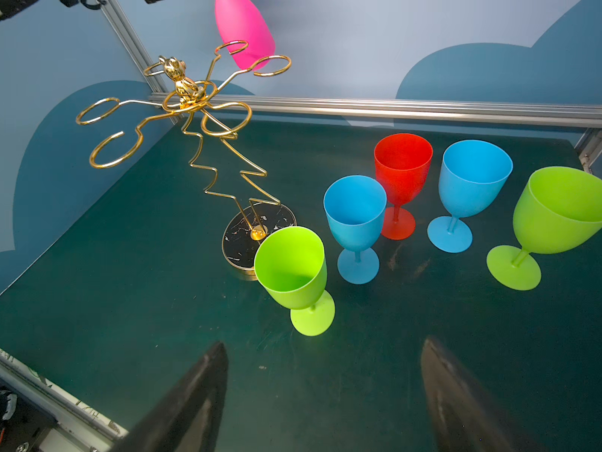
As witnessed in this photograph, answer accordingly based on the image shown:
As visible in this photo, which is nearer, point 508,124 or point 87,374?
point 87,374

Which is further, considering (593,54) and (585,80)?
(585,80)

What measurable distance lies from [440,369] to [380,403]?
0.324 metres

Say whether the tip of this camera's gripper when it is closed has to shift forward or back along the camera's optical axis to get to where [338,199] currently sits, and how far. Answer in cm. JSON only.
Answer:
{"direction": "forward", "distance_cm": 27.2}

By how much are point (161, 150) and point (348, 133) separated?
0.606 metres

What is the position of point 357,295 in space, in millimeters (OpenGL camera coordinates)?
(98, -108, -433)

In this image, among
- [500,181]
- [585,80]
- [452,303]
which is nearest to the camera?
[500,181]

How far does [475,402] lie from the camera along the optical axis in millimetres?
65

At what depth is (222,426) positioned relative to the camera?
0.379 meters

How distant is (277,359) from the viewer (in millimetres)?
409

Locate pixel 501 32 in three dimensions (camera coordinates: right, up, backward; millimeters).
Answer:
(388, 350, -436)

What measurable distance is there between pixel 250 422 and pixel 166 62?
0.436 m

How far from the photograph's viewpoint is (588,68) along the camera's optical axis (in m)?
0.426

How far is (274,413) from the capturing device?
0.373 metres

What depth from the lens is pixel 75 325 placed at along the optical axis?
1.740ft

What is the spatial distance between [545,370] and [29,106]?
1.103 m

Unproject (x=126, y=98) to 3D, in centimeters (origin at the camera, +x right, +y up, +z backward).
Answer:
(-54.2, 37.3, -80.7)

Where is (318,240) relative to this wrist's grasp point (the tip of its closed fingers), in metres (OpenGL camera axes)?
(0.017, 0.028, -0.221)

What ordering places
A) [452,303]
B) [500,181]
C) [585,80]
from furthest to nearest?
[585,80] → [452,303] → [500,181]

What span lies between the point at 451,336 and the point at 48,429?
2.006ft

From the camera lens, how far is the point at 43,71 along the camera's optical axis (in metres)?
0.637

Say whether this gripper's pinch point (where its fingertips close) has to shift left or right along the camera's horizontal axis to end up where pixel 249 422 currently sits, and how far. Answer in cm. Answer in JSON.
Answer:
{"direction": "left", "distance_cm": 7.4}

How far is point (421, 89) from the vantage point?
568 millimetres

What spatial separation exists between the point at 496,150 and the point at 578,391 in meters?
0.299

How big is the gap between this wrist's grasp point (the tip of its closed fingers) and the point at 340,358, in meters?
0.327

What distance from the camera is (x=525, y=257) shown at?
1.295 feet

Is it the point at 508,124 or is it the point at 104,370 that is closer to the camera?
the point at 104,370
